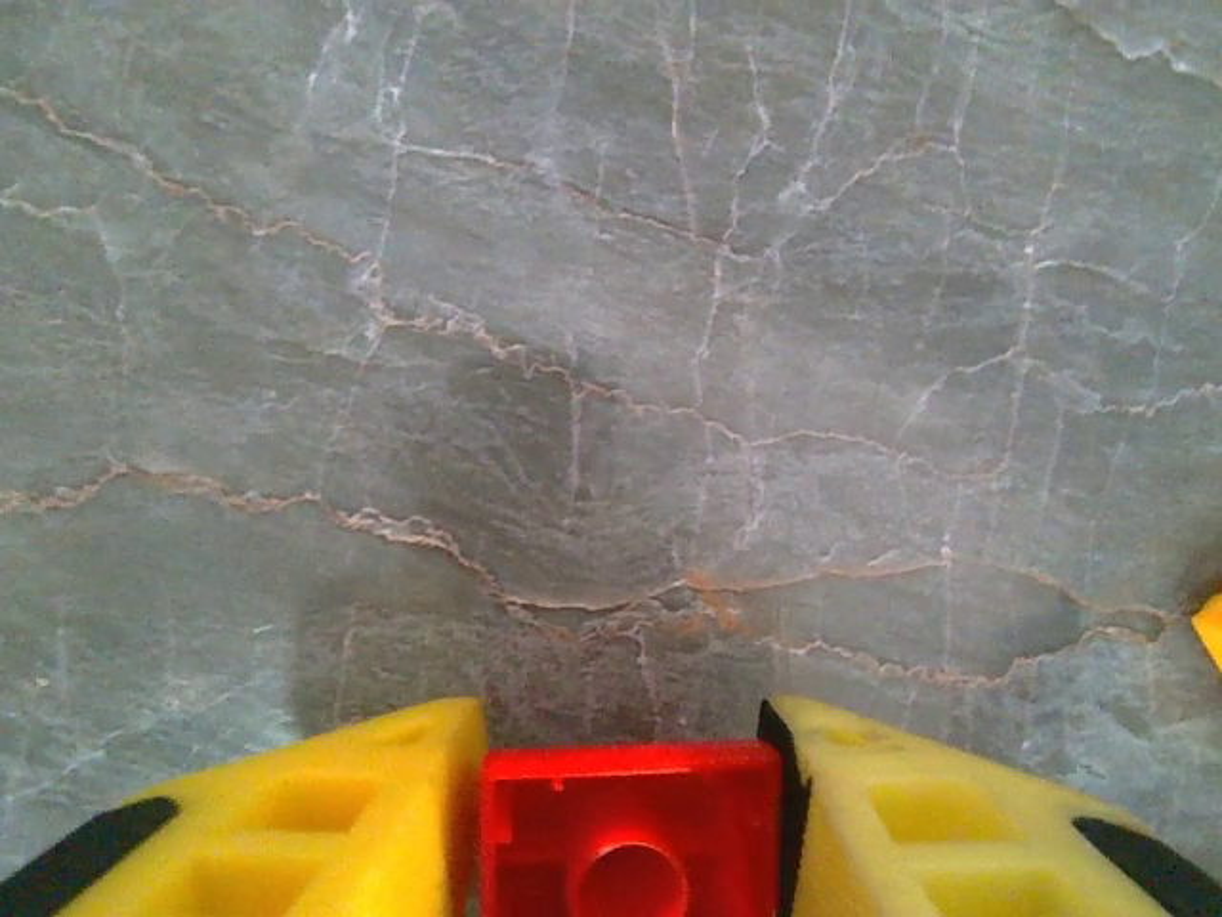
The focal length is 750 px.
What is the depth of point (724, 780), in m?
0.076
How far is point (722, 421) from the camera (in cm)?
10.1
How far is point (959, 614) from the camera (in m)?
0.107
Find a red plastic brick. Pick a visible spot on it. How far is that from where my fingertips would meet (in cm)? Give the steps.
Where the fingertips would meet: pixel (611, 738), depth ≈ 9.4 cm
Red plastic brick: pixel (617, 830), depth ≈ 7.5 cm
Ahead = object depth − fingertip depth = 7.5 − 9.4 = -1.9 cm
Right of the fingertips ≈ 0.0 cm
Down from the fingertips ≈ 0.2 cm
Straight-line distance = √(ahead² + right² + down²) = √((-1.9)² + 0.0² + 0.2²) = 1.9 cm
